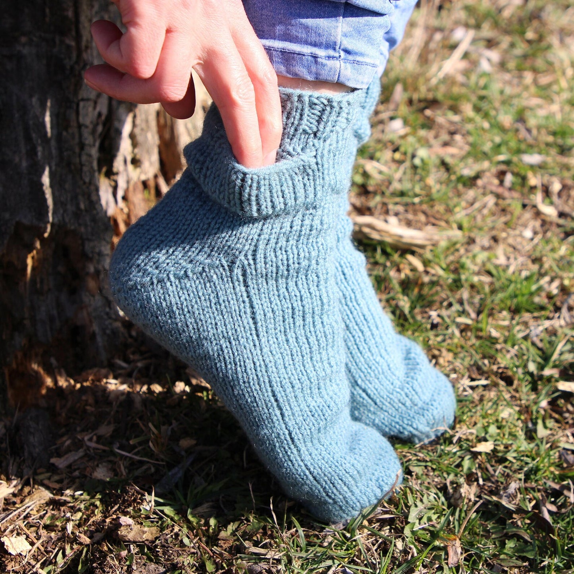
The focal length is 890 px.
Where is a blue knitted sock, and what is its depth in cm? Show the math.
Position in the image: (264, 300)
Edges: (213, 107), (319, 517)
Span in the image = √((319 - 213)² + (517 - 107)²) = 423 px
Physical span ≈ 24.1 cm
Depth = focal length × physical span / span in the image = 890 × 24.1 / 423 = 50.7 cm
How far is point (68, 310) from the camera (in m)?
0.623
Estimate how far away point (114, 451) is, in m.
0.578
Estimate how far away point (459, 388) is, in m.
0.627
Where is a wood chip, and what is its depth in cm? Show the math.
Position in the image: (401, 233)
Edges: (354, 227), (460, 238)
Span in the image = √((460 - 354)² + (238 - 227)²) = 107 px
Physical span ≈ 8.7 cm
Depth = focal length × physical span / span in the image = 890 × 8.7 / 107 = 72.4 cm
